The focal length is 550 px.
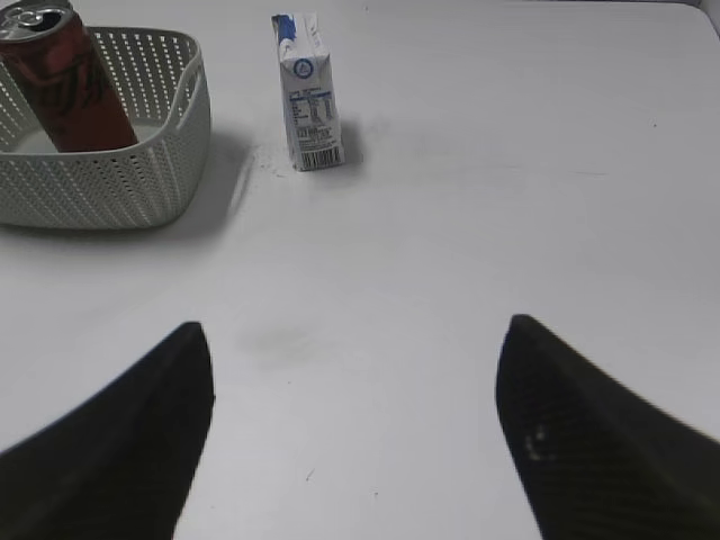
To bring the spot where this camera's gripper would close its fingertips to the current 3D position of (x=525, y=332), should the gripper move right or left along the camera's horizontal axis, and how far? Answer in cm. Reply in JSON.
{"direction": "right", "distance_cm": 3.4}

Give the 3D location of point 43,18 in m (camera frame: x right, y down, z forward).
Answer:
(-0.201, -0.145, 0.350)

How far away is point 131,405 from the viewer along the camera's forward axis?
8.4cm

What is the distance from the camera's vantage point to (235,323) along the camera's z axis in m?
0.378

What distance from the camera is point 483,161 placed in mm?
464

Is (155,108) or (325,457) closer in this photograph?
(325,457)

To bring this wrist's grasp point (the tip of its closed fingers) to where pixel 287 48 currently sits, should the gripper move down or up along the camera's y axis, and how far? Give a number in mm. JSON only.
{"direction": "up", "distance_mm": 168}

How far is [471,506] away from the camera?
0.298 metres

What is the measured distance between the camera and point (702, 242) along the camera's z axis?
0.399 meters

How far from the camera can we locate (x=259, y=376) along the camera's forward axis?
35.3cm

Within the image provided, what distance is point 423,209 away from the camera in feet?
1.426

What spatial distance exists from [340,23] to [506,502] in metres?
0.508

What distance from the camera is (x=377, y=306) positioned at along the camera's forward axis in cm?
38.0

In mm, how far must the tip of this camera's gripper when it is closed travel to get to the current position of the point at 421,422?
224

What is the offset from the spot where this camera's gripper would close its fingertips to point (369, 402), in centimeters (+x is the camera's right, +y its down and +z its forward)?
(0.5, 6.8, 21.7)

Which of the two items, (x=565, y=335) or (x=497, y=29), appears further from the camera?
(x=497, y=29)

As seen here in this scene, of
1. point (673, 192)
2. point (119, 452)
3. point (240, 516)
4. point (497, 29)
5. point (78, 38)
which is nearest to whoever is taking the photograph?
point (119, 452)

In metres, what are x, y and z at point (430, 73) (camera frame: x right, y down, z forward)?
(0.067, -0.173, 0.545)

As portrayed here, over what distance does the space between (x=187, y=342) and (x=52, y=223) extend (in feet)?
1.223

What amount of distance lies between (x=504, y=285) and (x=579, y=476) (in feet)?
1.008

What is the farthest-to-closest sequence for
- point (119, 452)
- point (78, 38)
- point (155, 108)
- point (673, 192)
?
point (155, 108)
point (673, 192)
point (78, 38)
point (119, 452)

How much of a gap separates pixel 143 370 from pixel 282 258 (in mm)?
318

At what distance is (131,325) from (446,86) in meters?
0.352

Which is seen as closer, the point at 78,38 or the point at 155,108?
the point at 78,38

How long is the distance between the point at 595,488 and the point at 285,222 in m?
0.370

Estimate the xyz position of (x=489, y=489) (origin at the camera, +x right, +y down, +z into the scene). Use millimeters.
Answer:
(69, 131, 303)

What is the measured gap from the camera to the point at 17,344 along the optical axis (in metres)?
0.378
